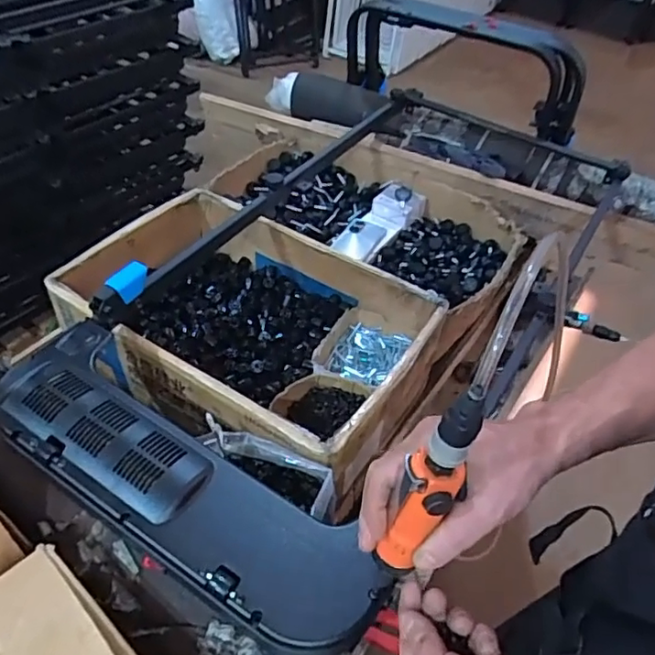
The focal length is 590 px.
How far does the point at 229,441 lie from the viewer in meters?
0.723

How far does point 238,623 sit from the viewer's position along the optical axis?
54.0 centimetres

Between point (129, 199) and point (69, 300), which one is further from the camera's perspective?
point (129, 199)

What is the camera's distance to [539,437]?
1.406ft

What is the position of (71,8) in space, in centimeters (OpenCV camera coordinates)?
(-70.4, -87.8, 161.1)

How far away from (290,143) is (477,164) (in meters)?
0.423

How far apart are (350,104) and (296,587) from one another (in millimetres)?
1194

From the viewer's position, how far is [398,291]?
928 mm

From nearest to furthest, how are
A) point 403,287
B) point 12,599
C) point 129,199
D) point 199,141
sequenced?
point 12,599
point 403,287
point 199,141
point 129,199

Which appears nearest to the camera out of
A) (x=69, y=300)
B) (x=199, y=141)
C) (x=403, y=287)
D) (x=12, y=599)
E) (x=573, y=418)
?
(x=573, y=418)

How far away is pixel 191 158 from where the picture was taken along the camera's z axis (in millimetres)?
2032

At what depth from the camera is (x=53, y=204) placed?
1663 millimetres

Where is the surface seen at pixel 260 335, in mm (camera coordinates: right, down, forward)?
(-112, 14, 982)

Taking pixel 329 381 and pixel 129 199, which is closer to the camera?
pixel 329 381

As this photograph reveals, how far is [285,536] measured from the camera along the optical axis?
0.564m

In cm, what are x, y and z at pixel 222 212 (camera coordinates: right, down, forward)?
(-18.8, -20.6, 104.4)

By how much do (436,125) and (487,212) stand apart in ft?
0.831

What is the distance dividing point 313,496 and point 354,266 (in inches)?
15.55

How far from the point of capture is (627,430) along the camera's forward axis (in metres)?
0.443

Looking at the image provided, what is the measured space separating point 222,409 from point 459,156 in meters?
0.745

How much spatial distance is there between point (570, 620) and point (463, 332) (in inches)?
25.08

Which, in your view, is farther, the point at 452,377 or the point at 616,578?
the point at 452,377

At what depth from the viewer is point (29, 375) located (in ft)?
2.212
